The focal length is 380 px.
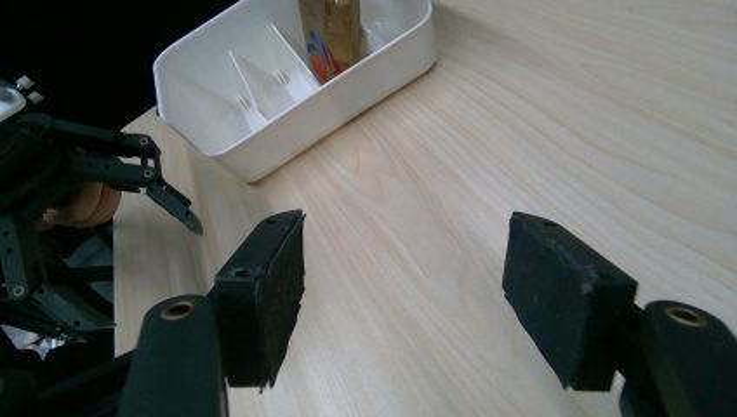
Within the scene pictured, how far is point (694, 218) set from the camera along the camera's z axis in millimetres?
195

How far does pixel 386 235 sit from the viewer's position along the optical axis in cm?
26.1

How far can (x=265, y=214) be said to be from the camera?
12.61 inches

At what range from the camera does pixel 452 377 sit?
0.20m

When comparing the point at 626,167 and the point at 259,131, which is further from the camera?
the point at 259,131

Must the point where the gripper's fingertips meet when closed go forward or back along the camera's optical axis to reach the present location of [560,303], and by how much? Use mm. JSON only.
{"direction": "back", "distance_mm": 37}

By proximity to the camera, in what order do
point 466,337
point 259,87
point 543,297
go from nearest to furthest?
point 543,297 < point 466,337 < point 259,87

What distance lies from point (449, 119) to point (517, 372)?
0.19 meters

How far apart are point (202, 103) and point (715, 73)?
1.370ft

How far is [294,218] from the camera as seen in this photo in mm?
93

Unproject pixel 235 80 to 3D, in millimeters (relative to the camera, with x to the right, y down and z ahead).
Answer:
(-141, -136, 401)

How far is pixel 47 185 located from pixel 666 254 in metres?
0.36

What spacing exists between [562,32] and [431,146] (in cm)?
15.0

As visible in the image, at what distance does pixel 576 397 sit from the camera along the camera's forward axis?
0.563 feet

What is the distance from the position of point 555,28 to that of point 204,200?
0.35 metres

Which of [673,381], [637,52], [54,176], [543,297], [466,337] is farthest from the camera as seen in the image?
[637,52]

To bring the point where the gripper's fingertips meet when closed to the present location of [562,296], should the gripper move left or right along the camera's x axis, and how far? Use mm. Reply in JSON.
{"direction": "right", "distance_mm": 30}

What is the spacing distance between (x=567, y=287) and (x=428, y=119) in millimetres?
254

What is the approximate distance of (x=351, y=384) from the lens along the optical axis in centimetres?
21.3

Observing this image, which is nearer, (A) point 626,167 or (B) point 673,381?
(B) point 673,381

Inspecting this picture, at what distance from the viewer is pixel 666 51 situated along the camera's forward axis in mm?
260

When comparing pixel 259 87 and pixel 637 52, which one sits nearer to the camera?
pixel 637 52

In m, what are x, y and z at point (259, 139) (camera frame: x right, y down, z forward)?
(-0.088, -0.056, 0.307)

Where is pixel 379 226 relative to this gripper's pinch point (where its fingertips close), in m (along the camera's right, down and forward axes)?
(0.000, 0.007, 0.156)

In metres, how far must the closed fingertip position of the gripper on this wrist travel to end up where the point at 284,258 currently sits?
0.04

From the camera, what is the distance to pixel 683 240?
0.19 meters

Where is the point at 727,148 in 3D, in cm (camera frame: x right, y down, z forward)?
(19.9, -3.3, 20.8)
